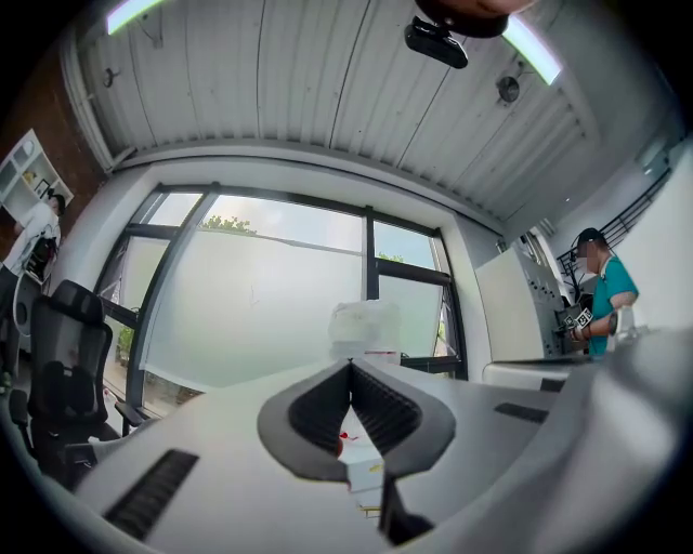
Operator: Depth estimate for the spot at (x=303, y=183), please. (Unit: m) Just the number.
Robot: 1.45
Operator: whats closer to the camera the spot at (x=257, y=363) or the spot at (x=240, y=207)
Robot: spot at (x=257, y=363)
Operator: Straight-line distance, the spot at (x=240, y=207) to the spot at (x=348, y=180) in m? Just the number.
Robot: 1.11
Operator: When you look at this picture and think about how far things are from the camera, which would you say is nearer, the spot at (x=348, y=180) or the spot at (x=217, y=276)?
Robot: spot at (x=217, y=276)
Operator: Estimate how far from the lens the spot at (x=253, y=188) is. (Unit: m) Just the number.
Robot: 1.49
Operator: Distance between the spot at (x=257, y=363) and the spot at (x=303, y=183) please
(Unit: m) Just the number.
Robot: 1.60
